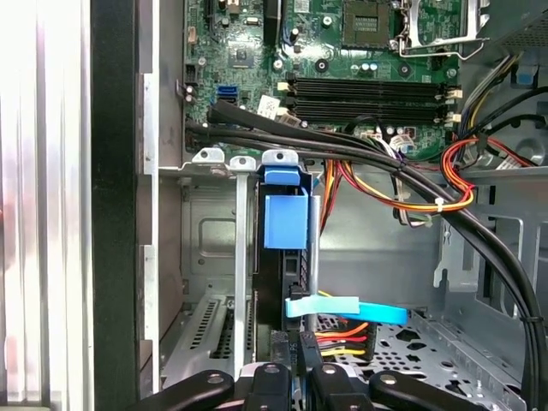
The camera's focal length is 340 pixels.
**Question:** How far away from the viewer does point (x=187, y=157) sit? A rough figure will do.
**Answer:** 305 millimeters or so.

**Question:** Find the distance between point (x=426, y=169) and the camera. A rough figure will do.
**Answer:** Roughly 307 millimeters.

**Question:** What is the Euclidean distance between point (x=402, y=323) and point (x=187, y=157)? A rough figure will do.
**Answer:** It comes to 223 millimeters.

**Question:** Range to point (x=145, y=356)? A rough figure will do.
**Answer:** Point (x=145, y=356) sits about 158 millimeters away.

**Question:** the depth at point (x=348, y=184)? A rough figure will do.
**Answer:** Its depth is about 325 millimeters.

**Question:** From where the camera is, is point (x=174, y=289) the more distant one compared to point (x=402, y=323)?
**Answer:** yes

**Question:** how far away is point (x=174, y=289) from point (x=145, y=356)
A rough figure will do.
**Answer:** The distance is about 116 millimeters.

